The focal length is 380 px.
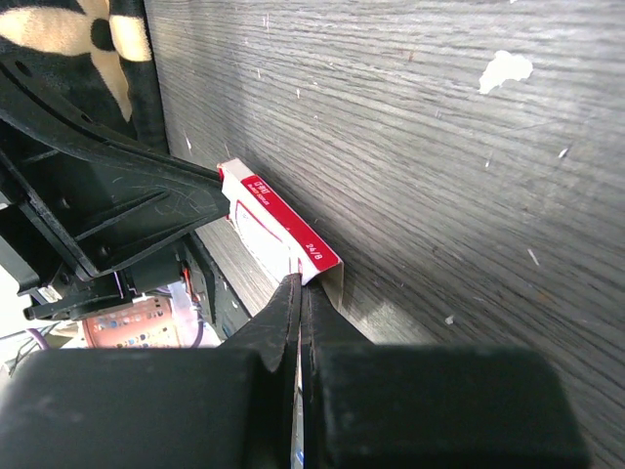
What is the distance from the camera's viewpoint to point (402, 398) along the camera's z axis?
0.03 metres

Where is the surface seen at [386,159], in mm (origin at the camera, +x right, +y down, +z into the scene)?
(23, -23, 111)

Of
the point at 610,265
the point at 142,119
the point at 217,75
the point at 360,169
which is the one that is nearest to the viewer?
the point at 610,265

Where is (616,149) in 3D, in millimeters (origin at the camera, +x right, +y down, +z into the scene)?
(50, -15, 61)

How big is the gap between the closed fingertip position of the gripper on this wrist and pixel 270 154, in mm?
66

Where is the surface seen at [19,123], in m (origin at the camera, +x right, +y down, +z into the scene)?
(-0.112, -0.045, 0.148)

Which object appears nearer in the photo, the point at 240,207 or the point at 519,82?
the point at 519,82

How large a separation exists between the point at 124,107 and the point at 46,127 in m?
0.22

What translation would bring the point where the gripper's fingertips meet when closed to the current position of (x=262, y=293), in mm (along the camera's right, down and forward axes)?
(-27, 18, 101)

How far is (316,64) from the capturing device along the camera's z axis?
128 millimetres

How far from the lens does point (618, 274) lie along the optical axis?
66mm

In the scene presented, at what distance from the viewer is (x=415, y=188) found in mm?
103

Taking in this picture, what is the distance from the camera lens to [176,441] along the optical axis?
2.9 centimetres

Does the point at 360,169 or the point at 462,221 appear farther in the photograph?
the point at 360,169

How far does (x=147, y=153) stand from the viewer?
0.610 ft

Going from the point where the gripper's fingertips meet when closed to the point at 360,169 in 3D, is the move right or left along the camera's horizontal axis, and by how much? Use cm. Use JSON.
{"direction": "right", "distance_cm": 1.9}

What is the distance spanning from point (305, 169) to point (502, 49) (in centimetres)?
9.0

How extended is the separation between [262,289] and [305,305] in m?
0.14

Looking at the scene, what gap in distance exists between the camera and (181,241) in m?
0.41

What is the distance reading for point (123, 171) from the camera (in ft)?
0.59

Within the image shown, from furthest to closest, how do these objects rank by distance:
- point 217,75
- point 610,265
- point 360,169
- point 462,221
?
point 217,75 → point 360,169 → point 462,221 → point 610,265

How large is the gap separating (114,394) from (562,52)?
81 mm

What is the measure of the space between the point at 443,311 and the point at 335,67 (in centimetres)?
8.0

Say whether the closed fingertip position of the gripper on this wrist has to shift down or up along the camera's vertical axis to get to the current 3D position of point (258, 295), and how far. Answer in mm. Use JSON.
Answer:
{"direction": "down", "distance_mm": 20}

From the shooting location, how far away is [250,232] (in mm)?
175

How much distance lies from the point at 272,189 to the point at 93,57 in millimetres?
257
